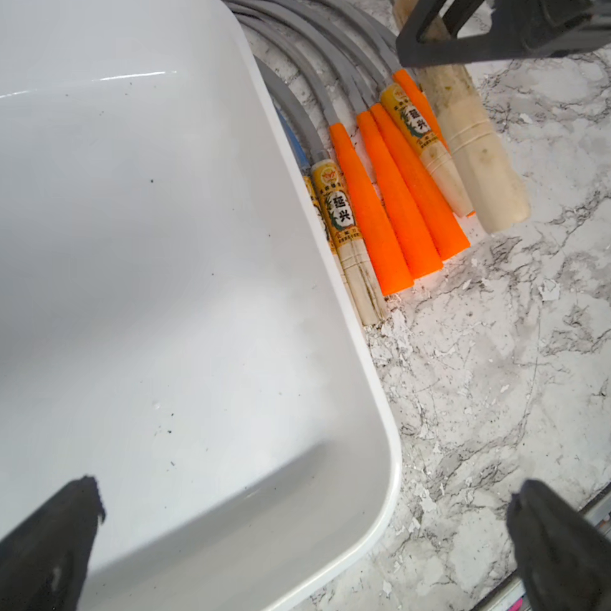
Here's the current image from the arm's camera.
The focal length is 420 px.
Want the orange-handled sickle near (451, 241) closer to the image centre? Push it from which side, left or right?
right

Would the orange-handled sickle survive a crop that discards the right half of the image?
no

